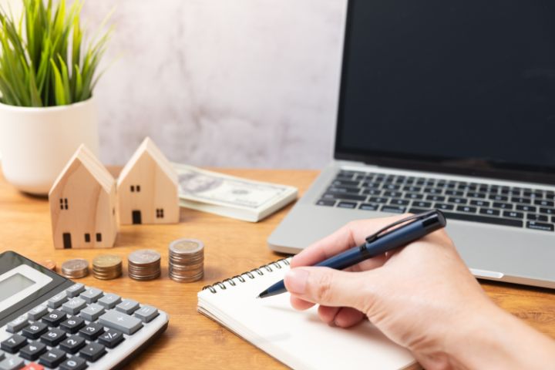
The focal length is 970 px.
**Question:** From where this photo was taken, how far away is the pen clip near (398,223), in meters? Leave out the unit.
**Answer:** 0.606

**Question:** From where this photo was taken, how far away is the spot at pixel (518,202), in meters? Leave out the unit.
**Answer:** 0.780

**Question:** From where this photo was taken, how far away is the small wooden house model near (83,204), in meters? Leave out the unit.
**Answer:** 0.707

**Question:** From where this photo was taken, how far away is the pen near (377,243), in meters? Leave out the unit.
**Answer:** 0.603

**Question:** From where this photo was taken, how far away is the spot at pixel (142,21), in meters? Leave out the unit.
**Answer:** 0.912

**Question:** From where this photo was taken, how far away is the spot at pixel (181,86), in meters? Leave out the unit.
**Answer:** 0.936

